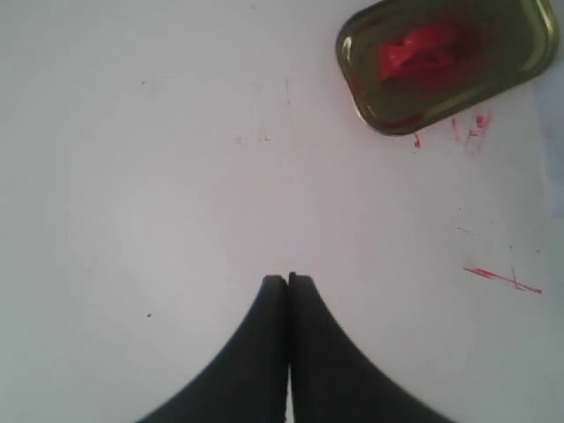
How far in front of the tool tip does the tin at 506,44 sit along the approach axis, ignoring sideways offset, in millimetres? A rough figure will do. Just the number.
199
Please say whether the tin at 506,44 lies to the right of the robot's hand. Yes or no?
Yes
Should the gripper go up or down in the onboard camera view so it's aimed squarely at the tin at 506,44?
up
